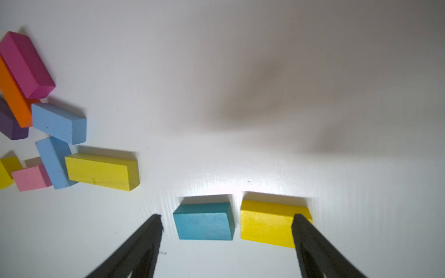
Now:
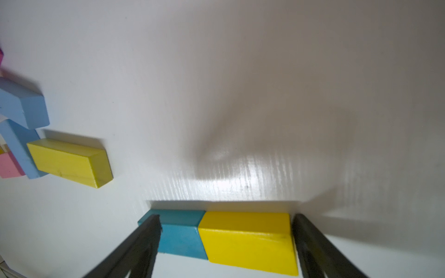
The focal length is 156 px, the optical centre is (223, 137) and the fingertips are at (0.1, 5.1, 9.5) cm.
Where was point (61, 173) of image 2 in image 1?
[95, 180]
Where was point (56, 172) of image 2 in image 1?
[89, 180]
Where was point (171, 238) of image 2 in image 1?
[198, 224]
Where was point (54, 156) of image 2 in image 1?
[92, 166]
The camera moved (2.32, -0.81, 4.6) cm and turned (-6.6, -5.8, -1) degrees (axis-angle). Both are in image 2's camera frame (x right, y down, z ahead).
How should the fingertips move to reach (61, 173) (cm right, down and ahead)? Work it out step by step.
Same point in image 1: (95, 180)
Lens distortion: small
With the camera's turn undone = (95, 180) rotated by (6.6, 5.8, 1) degrees = (121, 157)
Disparity in x = 121 - 61 = 60 px
Pixels from centre = 121 - 223 = -102 px
Depth = (focal length * move right - pixels from centre * move ahead) / disparity = (156 * 2.32 - (-102) * 4.6) / 60 = (361.92 - (-469.2)) / 60 = 831.12 / 60 = 13.9 cm
Right of the camera ~ -14.5 cm
Down from the camera ~ 3.0 cm
From the fingertips = (right, down, depth) - fingertips = (-14.5, 3.0, 13.9) - (0.1, 5.1, 9.5) = (-14.6, -2.1, 4.4) cm
Between the fingers? no
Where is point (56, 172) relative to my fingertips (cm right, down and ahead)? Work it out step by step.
Same point in image 1: (89, 180)
Lens distortion: small
With the camera's turn undone = (89, 180) rotated by (6.6, 5.8, 1) degrees = (116, 157)
Disparity in x = 116 - 56 = 60 px
Pixels from centre = 116 - 223 = -107 px
Depth = (focal length * move right - pixels from centre * move ahead) / disparity = (156 * 2.32 - (-107) * 4.6) / 60 = (361.92 - (-492.2)) / 60 = 854.12 / 60 = 14.2 cm
Right of the camera ~ -15.3 cm
Down from the camera ~ 3.0 cm
From the fingertips = (right, down, depth) - fingertips = (-15.3, 3.0, 14.2) - (0.1, 5.1, 9.5) = (-15.4, -2.1, 4.7) cm
Between the fingers? no
